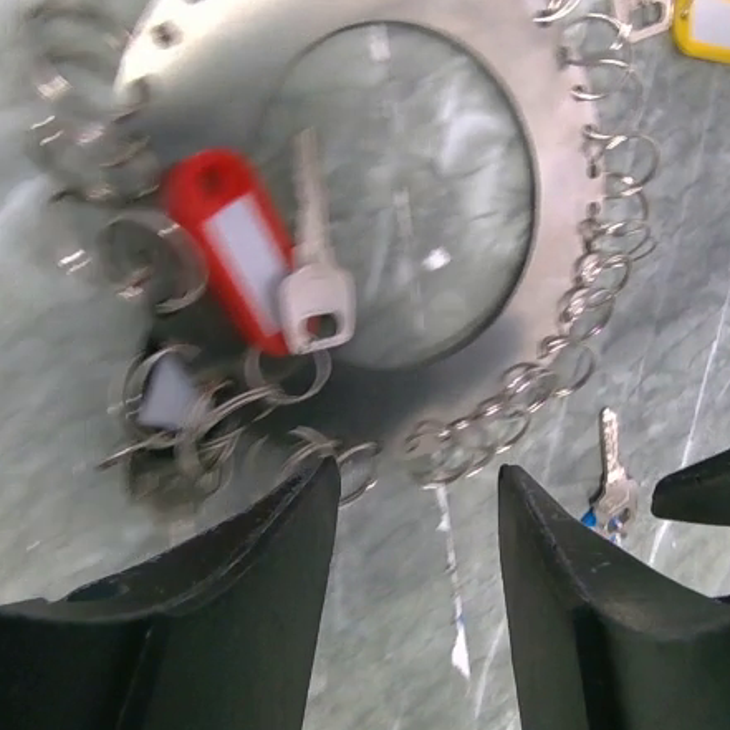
From the camera's view, does putting your hand on the right side of the yellow-tagged key located at (717,28) and pushing move the yellow-tagged key located at (717,28) toward the red tag located at (217,199)?
Yes.
Which half of the photo would a careless crop have to discard to lose the yellow-tagged key located at (717,28), left or right?
Right.
With y pointing up, when moving the mouse from the thin silvery key located at (316,293) to the yellow-tagged key located at (717,28), is the vertical offset positive or negative?
Positive.
Viewed upside down, would the yellow-tagged key located at (717,28) look lower in the photo than the thin silvery key located at (316,293)?
Yes.
